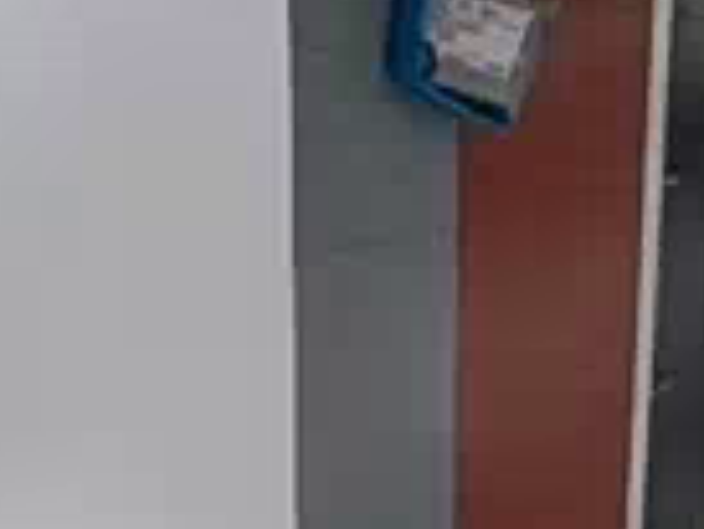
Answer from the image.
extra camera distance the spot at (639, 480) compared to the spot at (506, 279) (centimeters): 67
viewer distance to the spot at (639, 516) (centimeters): 300
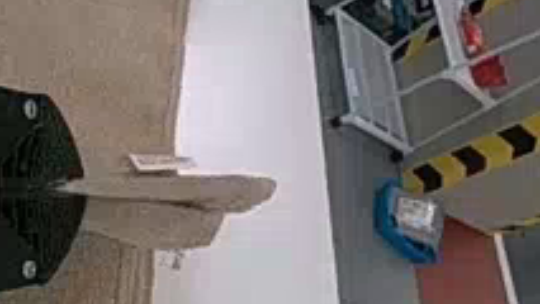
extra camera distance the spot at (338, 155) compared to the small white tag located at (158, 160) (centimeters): 171
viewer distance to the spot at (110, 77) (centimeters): 34
